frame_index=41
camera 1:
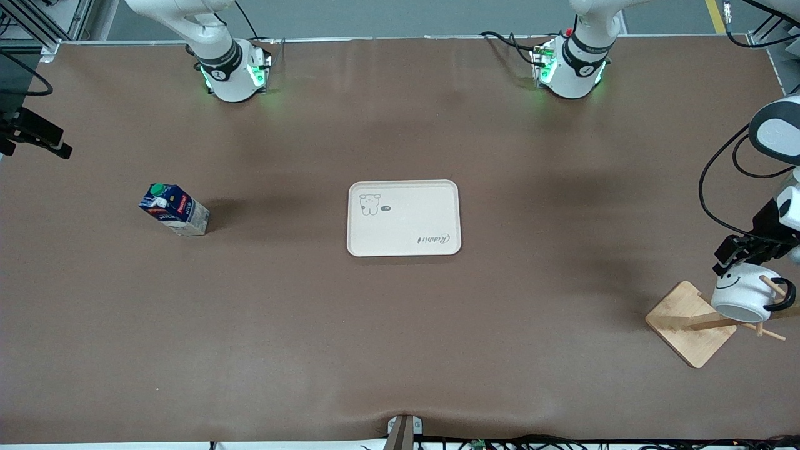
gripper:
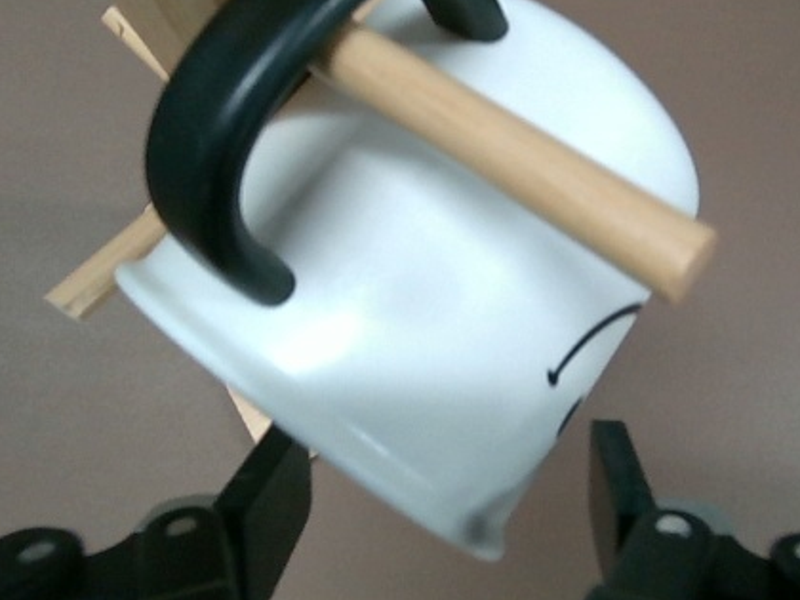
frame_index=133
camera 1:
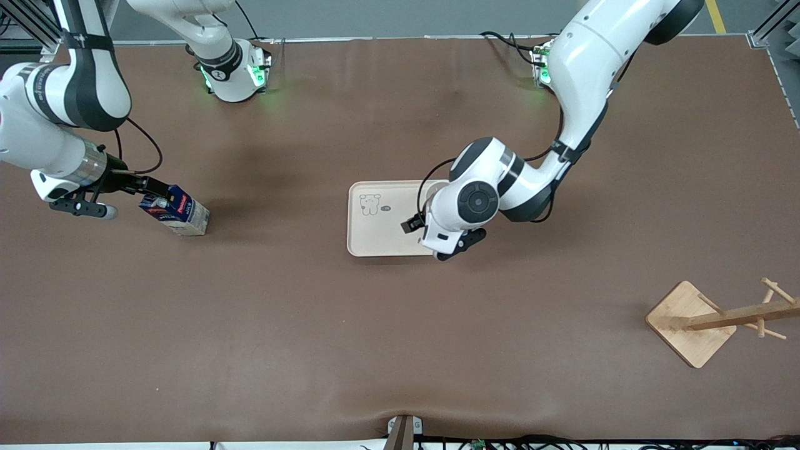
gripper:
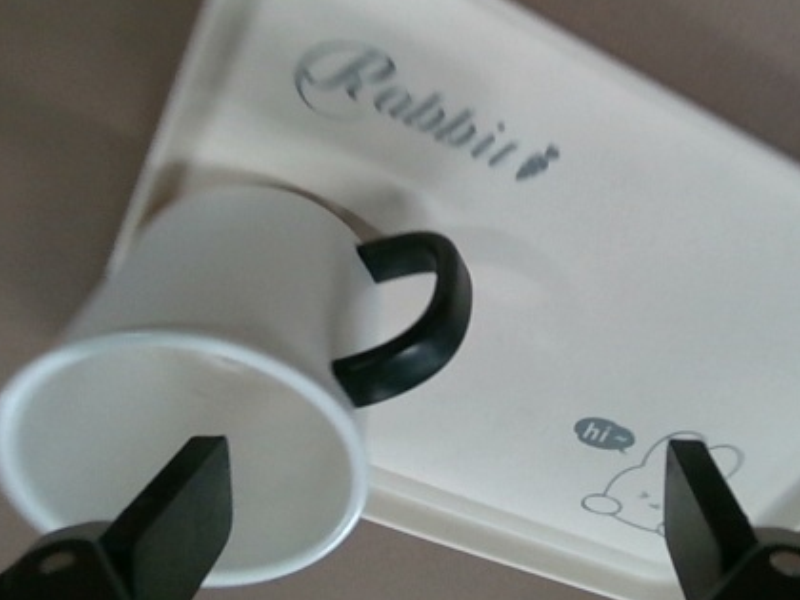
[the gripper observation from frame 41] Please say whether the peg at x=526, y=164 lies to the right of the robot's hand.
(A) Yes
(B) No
(A) Yes
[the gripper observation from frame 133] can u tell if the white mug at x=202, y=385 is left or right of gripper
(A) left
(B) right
(A) left
